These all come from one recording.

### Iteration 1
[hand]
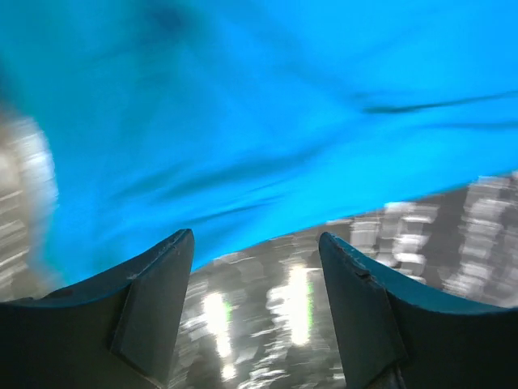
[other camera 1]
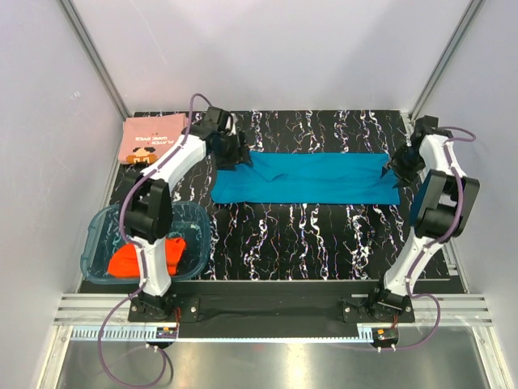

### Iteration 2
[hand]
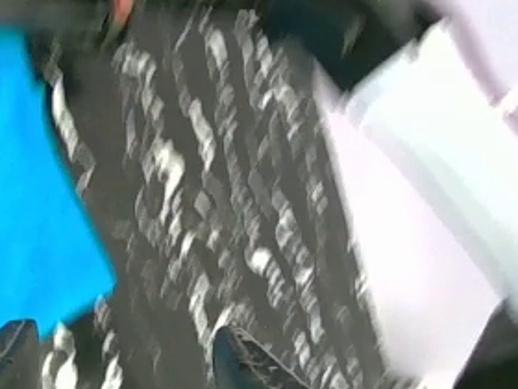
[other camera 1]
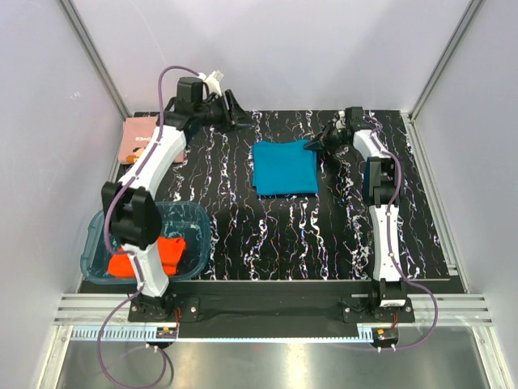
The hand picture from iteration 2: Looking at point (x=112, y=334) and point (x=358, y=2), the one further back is point (x=112, y=334).
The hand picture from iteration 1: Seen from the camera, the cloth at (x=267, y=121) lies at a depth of 231 mm.
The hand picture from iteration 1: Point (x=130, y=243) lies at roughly 227 mm from the camera.
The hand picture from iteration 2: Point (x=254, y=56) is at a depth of 686 mm.
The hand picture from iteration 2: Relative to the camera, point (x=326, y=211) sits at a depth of 766 mm.
